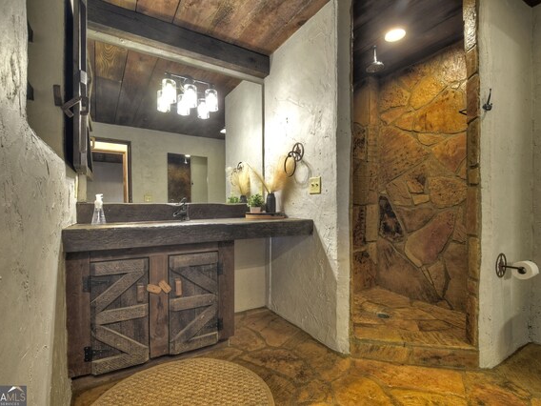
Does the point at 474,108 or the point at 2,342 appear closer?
the point at 2,342

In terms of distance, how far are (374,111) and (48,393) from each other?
301 cm

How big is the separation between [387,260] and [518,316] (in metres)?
1.04

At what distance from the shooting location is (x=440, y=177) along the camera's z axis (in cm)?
227

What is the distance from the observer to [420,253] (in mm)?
2385

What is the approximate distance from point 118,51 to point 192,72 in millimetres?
539

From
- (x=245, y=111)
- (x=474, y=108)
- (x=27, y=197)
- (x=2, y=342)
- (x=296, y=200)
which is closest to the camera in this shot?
(x=2, y=342)

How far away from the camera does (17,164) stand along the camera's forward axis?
1.98 feet

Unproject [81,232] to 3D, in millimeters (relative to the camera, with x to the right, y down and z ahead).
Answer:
(-900, 138, 1228)

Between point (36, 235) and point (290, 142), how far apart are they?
1662mm

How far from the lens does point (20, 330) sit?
59 centimetres

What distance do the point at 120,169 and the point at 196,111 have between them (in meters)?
0.79

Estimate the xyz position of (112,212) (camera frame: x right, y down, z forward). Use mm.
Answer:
(-1078, 62, 1764)

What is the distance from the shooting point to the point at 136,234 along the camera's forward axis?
1336 millimetres

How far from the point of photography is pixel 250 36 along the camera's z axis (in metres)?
2.03

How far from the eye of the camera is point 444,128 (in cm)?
225

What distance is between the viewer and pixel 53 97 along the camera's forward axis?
41.8 inches

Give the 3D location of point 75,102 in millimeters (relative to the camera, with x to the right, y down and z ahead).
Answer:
(-807, -416, 1068)

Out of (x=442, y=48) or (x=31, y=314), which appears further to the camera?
(x=442, y=48)

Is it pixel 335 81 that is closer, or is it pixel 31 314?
pixel 31 314

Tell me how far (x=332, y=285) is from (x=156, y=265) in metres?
1.11

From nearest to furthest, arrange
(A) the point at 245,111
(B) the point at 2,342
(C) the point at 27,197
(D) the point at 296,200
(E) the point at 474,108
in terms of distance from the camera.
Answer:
(B) the point at 2,342 < (C) the point at 27,197 < (E) the point at 474,108 < (D) the point at 296,200 < (A) the point at 245,111

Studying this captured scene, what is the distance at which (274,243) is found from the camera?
2.32 m
